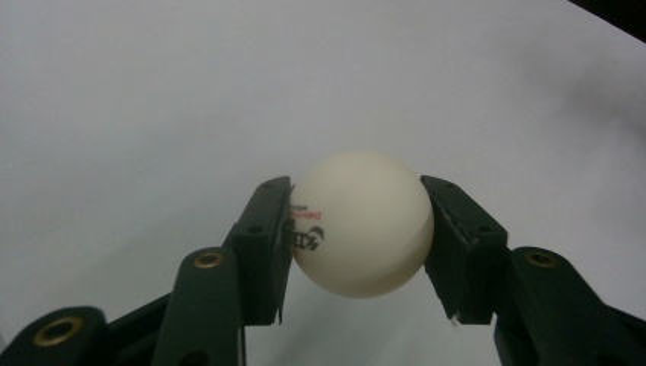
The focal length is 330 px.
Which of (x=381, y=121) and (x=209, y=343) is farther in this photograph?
(x=381, y=121)

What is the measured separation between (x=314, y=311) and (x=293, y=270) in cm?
2.1

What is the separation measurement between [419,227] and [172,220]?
0.126 meters

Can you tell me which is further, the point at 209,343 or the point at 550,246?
the point at 550,246

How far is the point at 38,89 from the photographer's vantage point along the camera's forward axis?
179 millimetres

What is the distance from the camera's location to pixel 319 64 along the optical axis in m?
0.240

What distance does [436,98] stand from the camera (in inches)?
9.76

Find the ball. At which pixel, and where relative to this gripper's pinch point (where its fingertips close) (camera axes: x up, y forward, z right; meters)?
(360, 223), offset (-0.001, -0.048, -0.002)

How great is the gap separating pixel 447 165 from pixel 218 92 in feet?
0.498

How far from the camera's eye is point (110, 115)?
0.180 meters

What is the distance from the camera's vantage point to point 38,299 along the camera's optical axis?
0.417 ft

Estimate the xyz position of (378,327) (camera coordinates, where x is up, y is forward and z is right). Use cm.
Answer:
(-6.5, 14.9, 2.5)

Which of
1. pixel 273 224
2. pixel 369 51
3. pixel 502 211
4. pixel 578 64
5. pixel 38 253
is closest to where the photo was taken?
pixel 273 224

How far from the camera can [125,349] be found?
2.40 inches

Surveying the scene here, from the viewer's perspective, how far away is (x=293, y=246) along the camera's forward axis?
0.282ft

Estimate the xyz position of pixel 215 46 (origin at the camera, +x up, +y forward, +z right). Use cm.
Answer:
(9.4, 22.7, -7.4)

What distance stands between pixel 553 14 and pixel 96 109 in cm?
45.9

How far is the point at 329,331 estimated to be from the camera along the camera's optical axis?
144 mm
